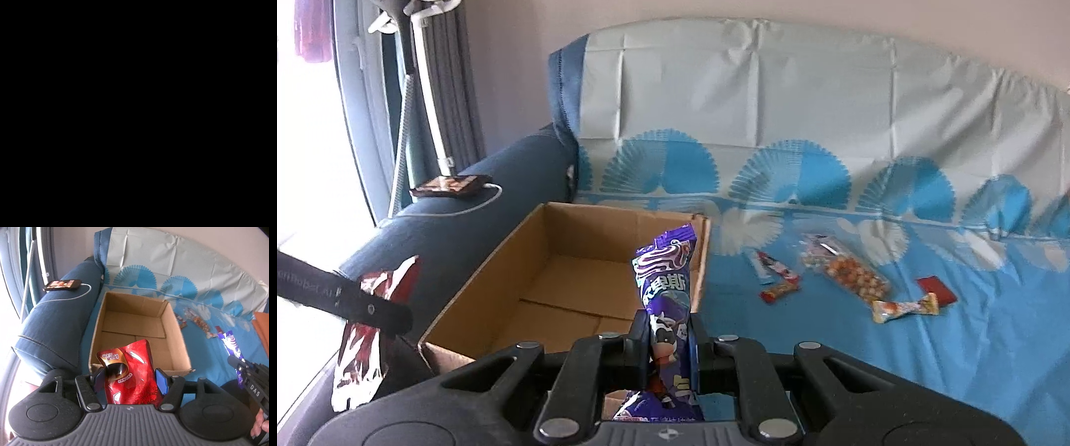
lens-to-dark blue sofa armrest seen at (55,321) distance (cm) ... 32.4
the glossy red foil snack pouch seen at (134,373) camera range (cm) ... 14.4
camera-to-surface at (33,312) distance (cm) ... 31.0
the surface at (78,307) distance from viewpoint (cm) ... 41.7
